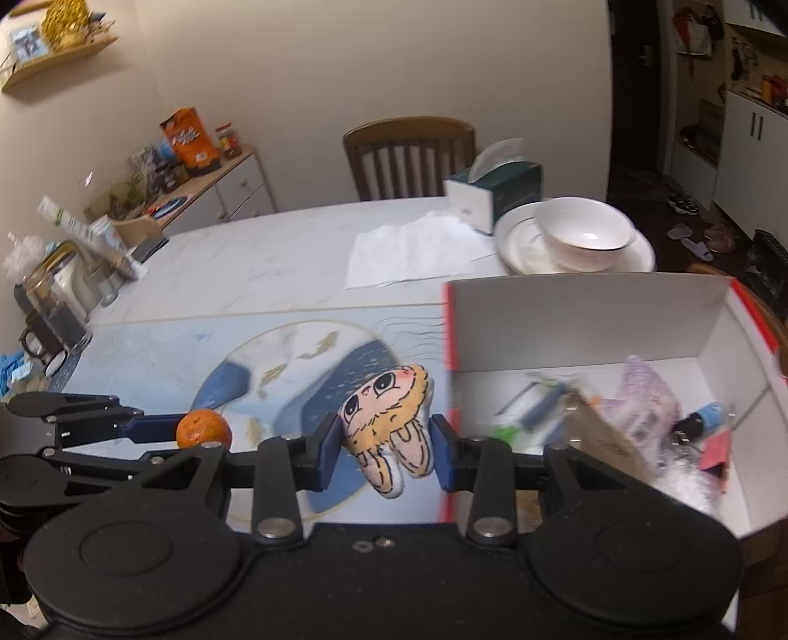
Is the small plush doll small enough across to fit a 7 cm opening?

yes

Is the small plush doll nearer to the camera than the red box, or the other way round? Answer in a sentence.

I'd say the small plush doll.

